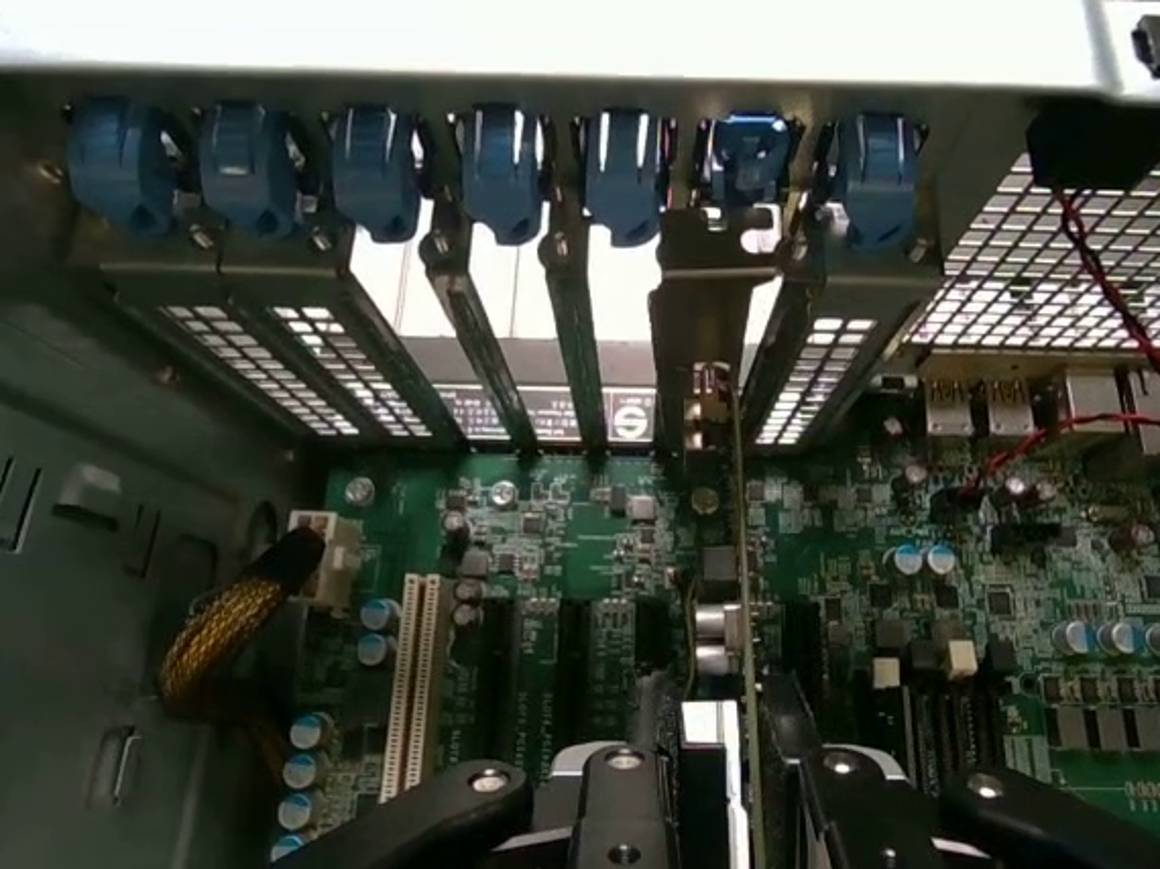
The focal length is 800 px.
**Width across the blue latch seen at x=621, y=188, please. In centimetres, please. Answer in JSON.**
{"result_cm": 1.2}

